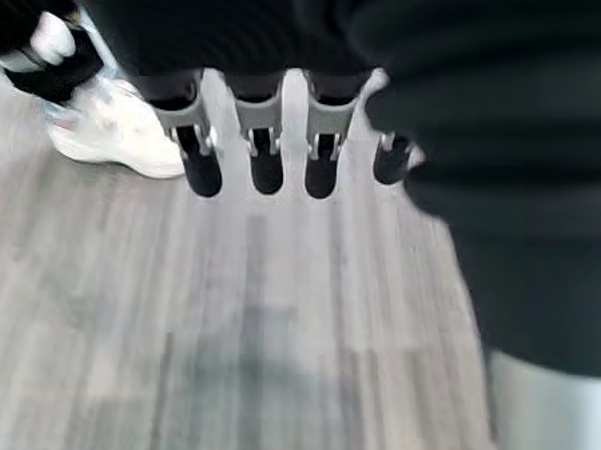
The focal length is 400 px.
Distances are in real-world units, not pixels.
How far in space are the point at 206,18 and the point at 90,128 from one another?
570 millimetres

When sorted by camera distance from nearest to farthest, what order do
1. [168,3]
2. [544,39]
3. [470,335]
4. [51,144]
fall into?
[544,39], [168,3], [470,335], [51,144]

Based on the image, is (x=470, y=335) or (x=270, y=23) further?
(x=470, y=335)

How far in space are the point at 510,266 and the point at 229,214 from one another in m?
0.50

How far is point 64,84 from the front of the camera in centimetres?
52.3

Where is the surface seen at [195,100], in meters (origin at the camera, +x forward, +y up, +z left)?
(0.127, 0.039, 0.033)

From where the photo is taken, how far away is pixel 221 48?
0.272 ft

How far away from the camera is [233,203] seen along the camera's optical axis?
1.825ft

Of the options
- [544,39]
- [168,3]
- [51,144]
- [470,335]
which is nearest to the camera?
[544,39]

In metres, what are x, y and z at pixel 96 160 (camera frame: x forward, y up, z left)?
(0.604, 0.097, 0.311)

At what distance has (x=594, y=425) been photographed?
0.250 ft

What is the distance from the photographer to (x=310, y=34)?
0.248ft

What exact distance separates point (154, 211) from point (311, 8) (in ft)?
1.75

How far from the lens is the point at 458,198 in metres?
0.07

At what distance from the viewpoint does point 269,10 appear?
7.4 cm

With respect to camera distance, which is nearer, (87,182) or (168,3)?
(168,3)

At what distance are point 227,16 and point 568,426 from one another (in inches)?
3.94

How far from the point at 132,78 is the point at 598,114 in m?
0.10

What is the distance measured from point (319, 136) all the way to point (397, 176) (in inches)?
1.72

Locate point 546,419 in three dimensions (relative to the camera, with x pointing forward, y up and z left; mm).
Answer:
(80, -38, -47)

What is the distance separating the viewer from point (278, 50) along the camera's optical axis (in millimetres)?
83

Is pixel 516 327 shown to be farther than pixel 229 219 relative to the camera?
No

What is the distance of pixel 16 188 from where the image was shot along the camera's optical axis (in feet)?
1.99
